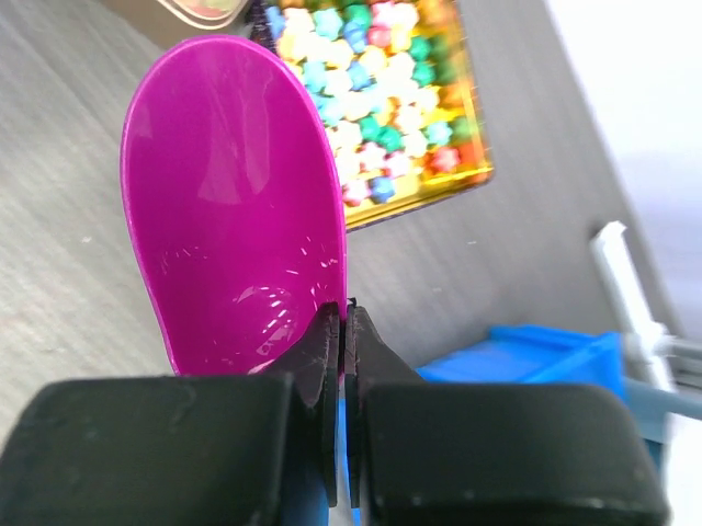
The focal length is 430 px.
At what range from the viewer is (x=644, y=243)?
0.594 metres

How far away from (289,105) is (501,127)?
15.69 inches

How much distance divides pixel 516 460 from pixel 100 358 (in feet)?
0.985

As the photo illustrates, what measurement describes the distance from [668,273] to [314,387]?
69.7 centimetres

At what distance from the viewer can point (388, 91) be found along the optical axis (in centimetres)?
35.8

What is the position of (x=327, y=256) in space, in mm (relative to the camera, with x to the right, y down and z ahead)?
(-8, -2, 139)

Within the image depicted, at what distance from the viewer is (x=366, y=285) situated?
0.370 metres

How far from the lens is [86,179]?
0.872 feet

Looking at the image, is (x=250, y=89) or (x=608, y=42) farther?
(x=608, y=42)

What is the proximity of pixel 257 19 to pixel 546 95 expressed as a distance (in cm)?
35.3

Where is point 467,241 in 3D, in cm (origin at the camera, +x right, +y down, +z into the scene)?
(11.5, -2.1, 42.8)

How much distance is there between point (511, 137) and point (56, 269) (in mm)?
425

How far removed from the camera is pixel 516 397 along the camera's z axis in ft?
0.110

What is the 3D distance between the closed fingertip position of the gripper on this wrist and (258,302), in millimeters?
32

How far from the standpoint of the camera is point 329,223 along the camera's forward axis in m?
0.127

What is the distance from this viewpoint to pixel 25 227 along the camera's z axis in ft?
0.824

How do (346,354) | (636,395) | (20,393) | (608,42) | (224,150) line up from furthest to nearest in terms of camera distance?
(608,42) > (636,395) > (20,393) > (224,150) > (346,354)

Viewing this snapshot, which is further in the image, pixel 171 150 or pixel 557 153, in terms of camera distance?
pixel 557 153

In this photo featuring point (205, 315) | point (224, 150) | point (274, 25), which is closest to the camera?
point (224, 150)

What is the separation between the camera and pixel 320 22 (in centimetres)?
32.3

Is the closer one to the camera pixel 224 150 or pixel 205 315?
pixel 224 150

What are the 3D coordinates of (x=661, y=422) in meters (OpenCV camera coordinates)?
(0.268, 0.139, 0.368)

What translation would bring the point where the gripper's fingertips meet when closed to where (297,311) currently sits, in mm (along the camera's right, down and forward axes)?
(-17, 0, 6)

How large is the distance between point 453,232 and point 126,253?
284mm

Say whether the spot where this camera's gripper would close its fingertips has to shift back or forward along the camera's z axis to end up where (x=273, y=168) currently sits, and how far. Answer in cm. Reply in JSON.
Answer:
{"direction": "back", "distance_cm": 2.6}

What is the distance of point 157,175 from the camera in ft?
0.372

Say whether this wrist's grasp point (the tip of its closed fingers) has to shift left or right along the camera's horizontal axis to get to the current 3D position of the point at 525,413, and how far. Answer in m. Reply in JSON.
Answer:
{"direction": "right", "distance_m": 0.016}
